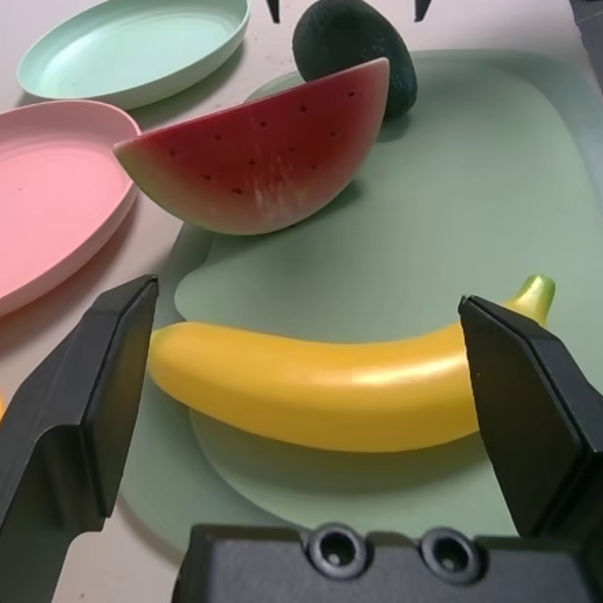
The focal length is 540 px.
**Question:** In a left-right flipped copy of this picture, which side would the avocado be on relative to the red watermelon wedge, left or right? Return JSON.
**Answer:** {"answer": "left"}

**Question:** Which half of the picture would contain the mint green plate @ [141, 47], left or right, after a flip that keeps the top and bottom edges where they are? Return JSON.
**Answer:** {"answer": "right"}

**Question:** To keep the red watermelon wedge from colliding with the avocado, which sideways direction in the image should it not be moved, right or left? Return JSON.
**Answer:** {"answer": "right"}

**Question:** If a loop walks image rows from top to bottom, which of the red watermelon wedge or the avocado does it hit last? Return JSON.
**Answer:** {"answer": "the red watermelon wedge"}

